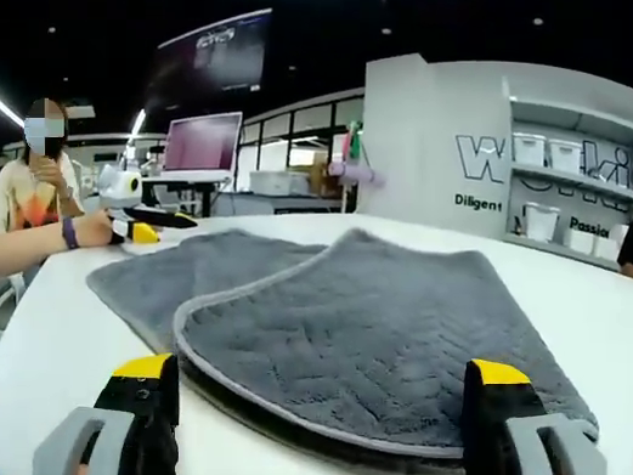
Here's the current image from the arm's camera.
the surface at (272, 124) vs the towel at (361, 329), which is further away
The surface at (272, 124).
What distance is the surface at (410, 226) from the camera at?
~37.4 inches.
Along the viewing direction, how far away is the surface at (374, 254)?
~13.9 inches.
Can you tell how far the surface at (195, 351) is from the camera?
~4.6 inches.
